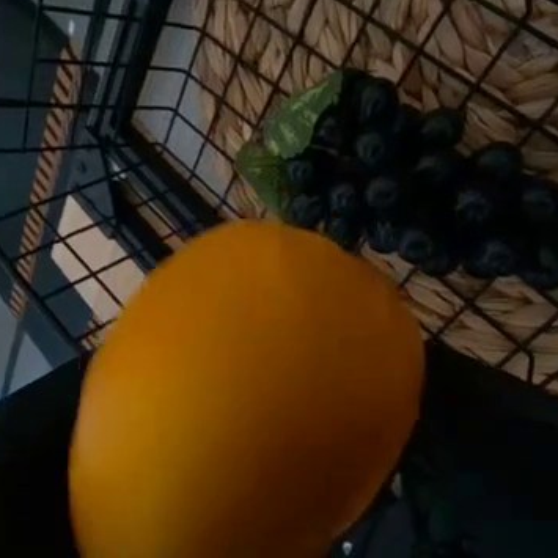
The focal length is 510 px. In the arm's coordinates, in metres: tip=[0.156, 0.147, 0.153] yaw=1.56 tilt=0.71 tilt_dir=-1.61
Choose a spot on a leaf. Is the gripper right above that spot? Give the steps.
Leaf: at (288, 128)
Spot straight below the gripper: (448, 263)
Error right in the image ≈ -0.068 m
Error up in the image ≈ 0.045 m
Image right, in the arm's axes = (cos(yaw), sin(yaw)) = (cos(1.56), sin(1.56)) = (0.011, 1.000)
Image up, in the arm's axes = (-sin(yaw), cos(yaw)) = (-1.000, 0.011)
Move = error right * image right + error up * image up = -0.068 * (0.011, 1.000) + 0.045 * (-1.000, 0.011) = (-0.046, -0.068) m
Goal = tip + move = (0.156, 0.147) + (-0.046, -0.068) = (0.110, 0.079) m
Length of the move = sqrt((-0.046)^2 + (-0.068)^2) = 0.082 m
Lined up (within 0.02 m)? 0.082 >= 0.02, so no
